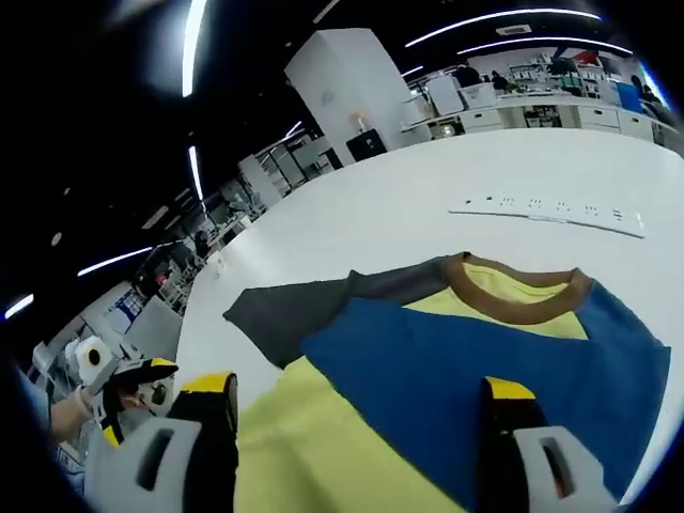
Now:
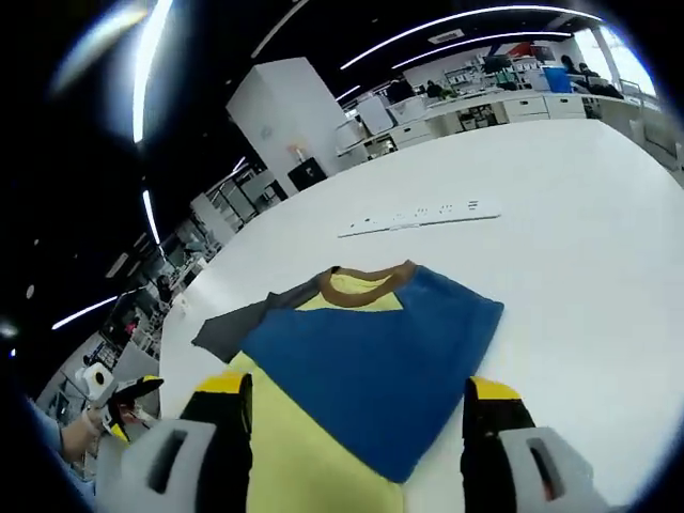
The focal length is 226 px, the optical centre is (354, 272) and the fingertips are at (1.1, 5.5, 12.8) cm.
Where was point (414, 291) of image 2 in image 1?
[594, 314]
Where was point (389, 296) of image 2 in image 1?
[568, 317]
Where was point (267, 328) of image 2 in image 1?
[356, 328]
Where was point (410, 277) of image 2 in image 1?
[587, 293]
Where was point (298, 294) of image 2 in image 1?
[406, 282]
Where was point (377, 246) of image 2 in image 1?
[512, 235]
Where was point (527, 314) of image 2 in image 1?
out of view
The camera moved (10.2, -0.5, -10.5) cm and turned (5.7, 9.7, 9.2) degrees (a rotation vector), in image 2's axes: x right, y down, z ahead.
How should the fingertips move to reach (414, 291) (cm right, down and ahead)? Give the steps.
Same point in image 1: (594, 314)
Lens distortion: too large to triangulate
Depth by eye ≈ 22.1 cm
Right of the camera = (x - centre x) * depth / focal length = (414 - 354) * 22.1 / 226 = 5.9 cm
Down from the camera = (y - centre y) * depth / focal length = (291 - 272) * 22.1 / 226 = 1.9 cm
Offset = (right, down, depth) - fingertips = (5.9, 1.9, 22.1) - (1.1, 5.5, 12.8) = (4.8, -3.6, 9.3) cm
Between the fingers? no
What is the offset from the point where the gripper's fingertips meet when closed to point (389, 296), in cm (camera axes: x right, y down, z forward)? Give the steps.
Same point in image 1: (568, 317)
Lens distortion: too large to triangulate
Depth by eye ≈ 23.4 cm
Right of the camera = (x - centre x) * depth / focal length = (389 - 354) * 23.4 / 226 = 3.6 cm
Down from the camera = (y - centre y) * depth / focal length = (296 - 272) * 23.4 / 226 = 2.5 cm
Offset = (right, down, depth) - fingertips = (3.6, 2.5, 23.4) - (1.1, 5.5, 12.8) = (2.5, -3.0, 10.6) cm
Between the fingers? no
